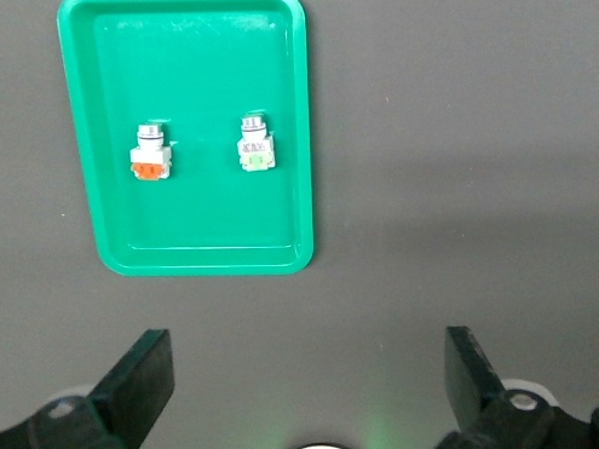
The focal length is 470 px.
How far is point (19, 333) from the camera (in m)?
0.639
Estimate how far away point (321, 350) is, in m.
0.643
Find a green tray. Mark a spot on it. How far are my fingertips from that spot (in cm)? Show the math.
Where the fingertips would meet: pixel (310, 359), depth: about 16.4 cm
Green tray: pixel (186, 58), depth: about 53.5 cm
Forward = object depth - fingertip depth = 53.5 - 16.4 = 37.1 cm
Right of the fingertips: about -16.5 cm
Down from the fingertips: about -20.3 cm
Distance = sqrt(forward^2 + right^2 + down^2) = sqrt(37.1^2 + (-16.5)^2 + (-20.3)^2) = 45.4 cm
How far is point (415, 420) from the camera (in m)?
0.675
